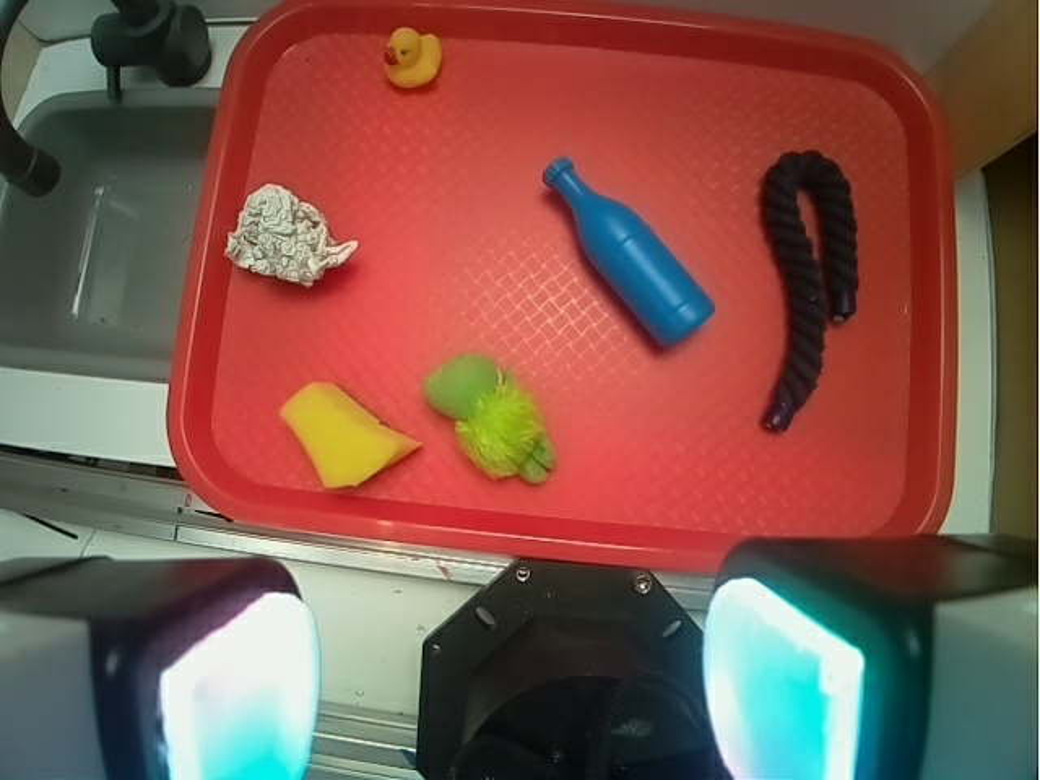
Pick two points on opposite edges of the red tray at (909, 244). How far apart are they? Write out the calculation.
Actual size ≈ 42.0 cm
Edges: (193, 241), (954, 318)
Apparent size = √((954 - 193)² + (318 - 241)²) = 765 px
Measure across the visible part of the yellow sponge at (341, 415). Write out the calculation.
Actual size ≈ 5.4 cm
Edges: (320, 382), (377, 473)
Apparent size = √((377 - 320)² + (473 - 382)²) = 107 px
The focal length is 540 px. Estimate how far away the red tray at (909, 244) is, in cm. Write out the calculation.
Distance from the camera = focal length × actual size / apparent size = 540 × 42.0 / 765 = 29.6 cm
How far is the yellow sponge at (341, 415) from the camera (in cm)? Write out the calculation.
Distance from the camera = focal length × actual size / apparent size = 540 × 5.4 / 107 = 27.3 cm
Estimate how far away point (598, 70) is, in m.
0.302
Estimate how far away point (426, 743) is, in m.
0.258
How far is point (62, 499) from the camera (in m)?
0.301
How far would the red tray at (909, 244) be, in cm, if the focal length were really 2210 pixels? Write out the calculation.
Distance from the camera = focal length × actual size / apparent size = 2210 × 42.0 / 765 = 121.3 cm
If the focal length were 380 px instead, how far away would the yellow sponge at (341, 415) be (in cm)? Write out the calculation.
Distance from the camera = focal length × actual size / apparent size = 380 × 5.4 / 107 = 19.2 cm
